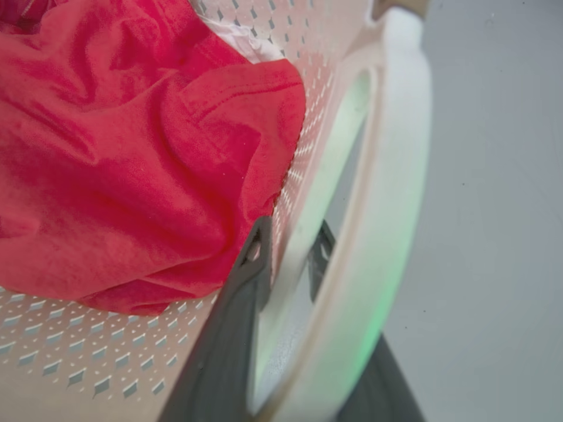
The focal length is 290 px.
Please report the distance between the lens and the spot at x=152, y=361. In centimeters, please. 14.8cm
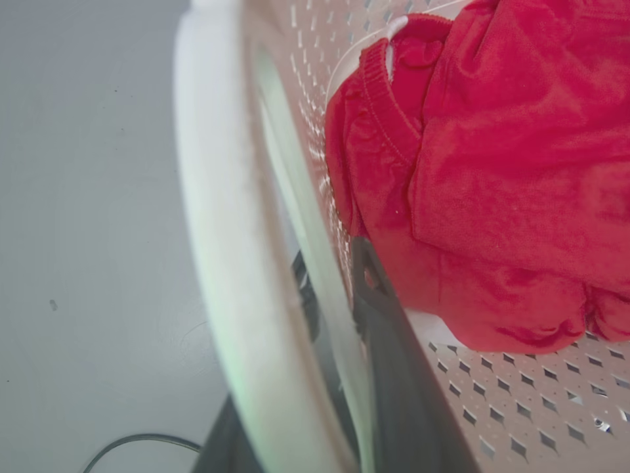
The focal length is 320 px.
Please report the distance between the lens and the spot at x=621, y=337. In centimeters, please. 16.9cm
